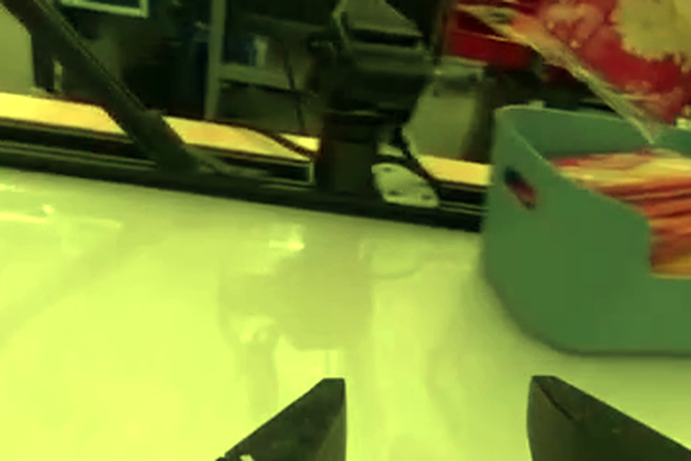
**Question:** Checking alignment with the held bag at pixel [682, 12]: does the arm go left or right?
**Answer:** Right!

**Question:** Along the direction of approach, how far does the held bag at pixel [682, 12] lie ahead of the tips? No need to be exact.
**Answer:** About 27 cm.

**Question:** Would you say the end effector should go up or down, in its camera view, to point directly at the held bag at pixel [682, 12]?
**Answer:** Up, toward the held bag at pixel [682, 12].

